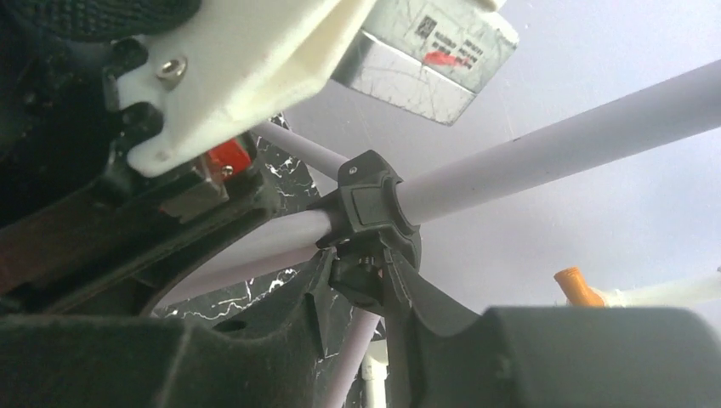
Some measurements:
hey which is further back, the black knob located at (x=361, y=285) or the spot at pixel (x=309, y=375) the black knob located at (x=361, y=285)
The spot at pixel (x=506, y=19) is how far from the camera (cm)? 41.3 centimetres
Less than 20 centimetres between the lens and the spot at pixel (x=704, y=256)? no
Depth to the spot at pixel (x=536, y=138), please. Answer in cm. 13.0 centimetres
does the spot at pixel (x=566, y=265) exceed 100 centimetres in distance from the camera no
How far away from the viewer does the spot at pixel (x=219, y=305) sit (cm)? 34.4 centimetres
